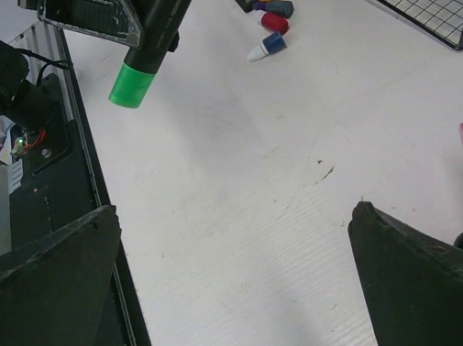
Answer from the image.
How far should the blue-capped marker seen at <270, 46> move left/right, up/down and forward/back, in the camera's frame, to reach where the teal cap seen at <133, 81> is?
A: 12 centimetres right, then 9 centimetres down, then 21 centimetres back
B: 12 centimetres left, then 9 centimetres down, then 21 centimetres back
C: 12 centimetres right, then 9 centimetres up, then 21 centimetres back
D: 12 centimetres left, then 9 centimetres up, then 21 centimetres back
B
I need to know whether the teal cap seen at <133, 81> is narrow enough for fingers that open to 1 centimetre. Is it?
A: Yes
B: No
B
